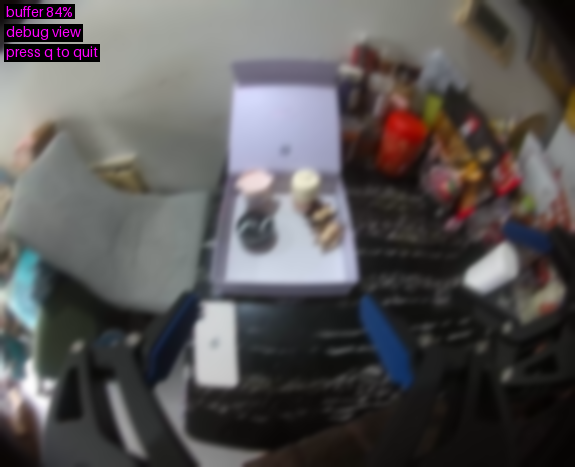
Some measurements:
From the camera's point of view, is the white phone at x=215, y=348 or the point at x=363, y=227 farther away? The point at x=363, y=227
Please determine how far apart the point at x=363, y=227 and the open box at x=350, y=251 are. 3.5 inches
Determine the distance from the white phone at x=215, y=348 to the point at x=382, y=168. 19.8 inches
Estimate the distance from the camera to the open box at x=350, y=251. 13.2 inches
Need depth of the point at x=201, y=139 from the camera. 24.0 inches
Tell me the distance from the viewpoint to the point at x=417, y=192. 17.5 inches
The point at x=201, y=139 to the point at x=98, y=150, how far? 15.8 inches
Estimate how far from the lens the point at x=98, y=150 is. 21.3 inches
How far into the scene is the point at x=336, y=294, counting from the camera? 13.2 inches
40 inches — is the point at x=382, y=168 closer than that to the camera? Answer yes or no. Yes
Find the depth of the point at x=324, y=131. 15.9 inches
